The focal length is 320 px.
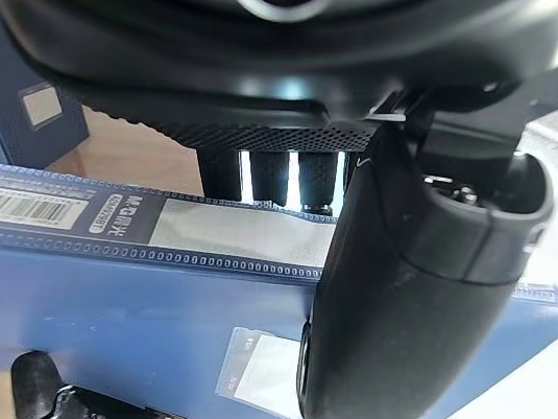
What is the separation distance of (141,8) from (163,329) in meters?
0.100

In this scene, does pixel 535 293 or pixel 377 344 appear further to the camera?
pixel 535 293

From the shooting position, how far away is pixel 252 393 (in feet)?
0.437

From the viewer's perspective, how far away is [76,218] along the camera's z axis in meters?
0.111

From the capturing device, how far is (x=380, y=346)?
67 millimetres

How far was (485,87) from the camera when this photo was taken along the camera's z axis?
0.175 ft

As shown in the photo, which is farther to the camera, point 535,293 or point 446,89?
point 535,293

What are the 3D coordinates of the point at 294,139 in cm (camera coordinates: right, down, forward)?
(0.4, -1.8, 8.3)

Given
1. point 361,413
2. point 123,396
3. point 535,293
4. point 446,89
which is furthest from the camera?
point 123,396

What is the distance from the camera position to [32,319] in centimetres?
12.4

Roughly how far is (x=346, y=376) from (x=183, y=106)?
0.070 metres

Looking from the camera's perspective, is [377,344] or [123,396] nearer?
[377,344]

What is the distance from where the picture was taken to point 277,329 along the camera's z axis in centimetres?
10.6

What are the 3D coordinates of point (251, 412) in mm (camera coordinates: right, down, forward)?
(-12, 92, 145)

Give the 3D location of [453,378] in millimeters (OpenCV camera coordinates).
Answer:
(38, 37, 66)

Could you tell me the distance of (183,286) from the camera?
10.4 cm

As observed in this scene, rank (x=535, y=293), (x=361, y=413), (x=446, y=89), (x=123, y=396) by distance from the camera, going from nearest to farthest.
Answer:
(x=446, y=89) → (x=361, y=413) → (x=535, y=293) → (x=123, y=396)

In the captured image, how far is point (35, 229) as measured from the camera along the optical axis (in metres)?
0.109

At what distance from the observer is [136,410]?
0.157m

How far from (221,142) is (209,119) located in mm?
23

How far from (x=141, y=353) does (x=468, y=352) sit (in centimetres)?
11.7

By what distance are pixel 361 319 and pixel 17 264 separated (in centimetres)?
11.2

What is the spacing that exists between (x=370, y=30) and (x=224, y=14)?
2.3 cm
